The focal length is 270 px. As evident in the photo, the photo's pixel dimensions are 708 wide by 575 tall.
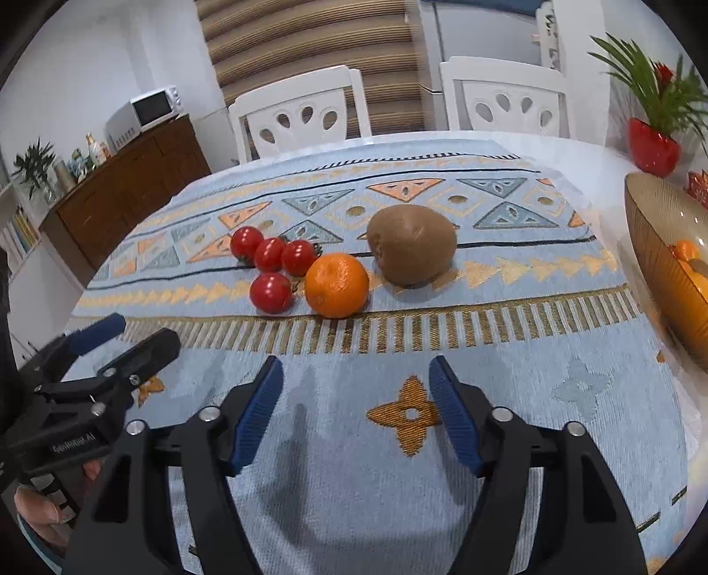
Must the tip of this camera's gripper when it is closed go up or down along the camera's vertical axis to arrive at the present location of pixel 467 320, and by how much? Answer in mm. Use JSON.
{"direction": "up", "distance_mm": 19}

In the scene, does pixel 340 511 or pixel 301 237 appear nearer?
pixel 340 511

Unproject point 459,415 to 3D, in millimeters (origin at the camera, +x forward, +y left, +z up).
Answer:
(79, -35, -41)

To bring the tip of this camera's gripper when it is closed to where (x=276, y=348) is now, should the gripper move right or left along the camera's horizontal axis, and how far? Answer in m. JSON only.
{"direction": "left", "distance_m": 0.052}

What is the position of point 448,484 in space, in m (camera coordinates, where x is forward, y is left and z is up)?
(0.098, -0.043, -0.088)

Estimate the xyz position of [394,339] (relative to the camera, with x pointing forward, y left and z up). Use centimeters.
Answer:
(16.0, -2.4, -2.8)

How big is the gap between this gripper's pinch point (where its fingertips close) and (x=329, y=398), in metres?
0.029

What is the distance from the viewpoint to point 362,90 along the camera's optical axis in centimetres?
52.8

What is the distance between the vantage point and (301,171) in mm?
365

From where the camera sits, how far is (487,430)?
69 millimetres

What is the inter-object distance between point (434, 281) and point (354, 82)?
0.600 metres

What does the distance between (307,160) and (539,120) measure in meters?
0.573

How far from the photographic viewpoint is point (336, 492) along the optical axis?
0.105 m

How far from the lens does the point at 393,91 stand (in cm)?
131.4

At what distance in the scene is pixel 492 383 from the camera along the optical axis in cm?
12.7

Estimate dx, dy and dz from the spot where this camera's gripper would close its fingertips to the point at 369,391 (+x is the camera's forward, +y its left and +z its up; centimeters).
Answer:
(1.1, -0.7, -1.7)

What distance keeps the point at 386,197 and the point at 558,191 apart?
7.82 inches

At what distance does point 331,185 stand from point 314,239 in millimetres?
101

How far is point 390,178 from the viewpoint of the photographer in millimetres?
289

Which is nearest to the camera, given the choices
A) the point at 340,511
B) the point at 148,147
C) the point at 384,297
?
the point at 340,511

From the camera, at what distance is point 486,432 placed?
0.224ft

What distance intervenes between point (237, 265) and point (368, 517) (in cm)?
23.0

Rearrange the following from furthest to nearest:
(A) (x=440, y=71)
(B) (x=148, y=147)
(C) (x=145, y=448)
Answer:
(B) (x=148, y=147)
(A) (x=440, y=71)
(C) (x=145, y=448)

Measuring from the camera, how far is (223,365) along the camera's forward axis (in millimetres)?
169

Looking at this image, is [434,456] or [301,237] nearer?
[434,456]

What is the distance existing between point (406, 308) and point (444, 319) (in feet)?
0.084

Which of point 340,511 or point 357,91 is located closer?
point 340,511
